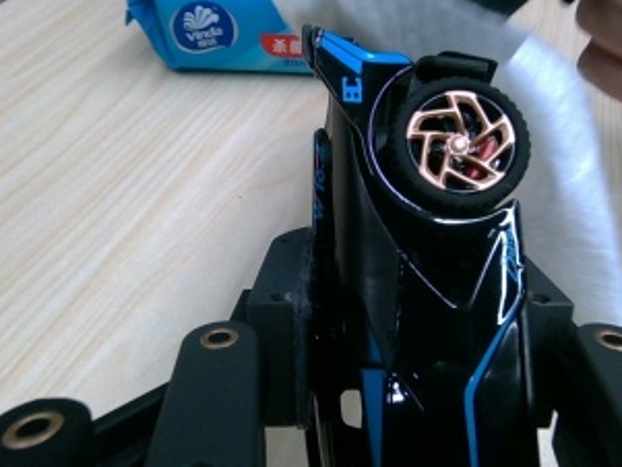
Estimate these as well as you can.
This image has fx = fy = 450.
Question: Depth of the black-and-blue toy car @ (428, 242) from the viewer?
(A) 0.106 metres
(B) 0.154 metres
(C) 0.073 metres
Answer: (C) 0.073 metres

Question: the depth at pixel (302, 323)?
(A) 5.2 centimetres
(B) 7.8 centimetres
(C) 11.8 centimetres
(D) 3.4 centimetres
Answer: (B) 7.8 centimetres

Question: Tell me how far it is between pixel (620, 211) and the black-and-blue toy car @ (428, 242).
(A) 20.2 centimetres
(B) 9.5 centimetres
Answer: (A) 20.2 centimetres

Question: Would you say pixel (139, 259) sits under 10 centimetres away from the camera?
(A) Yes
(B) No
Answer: (B) No

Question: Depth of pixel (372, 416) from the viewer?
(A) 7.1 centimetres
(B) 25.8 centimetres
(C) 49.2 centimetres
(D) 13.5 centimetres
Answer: (A) 7.1 centimetres

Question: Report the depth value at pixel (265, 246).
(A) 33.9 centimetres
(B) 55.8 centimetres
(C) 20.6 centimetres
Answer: (C) 20.6 centimetres

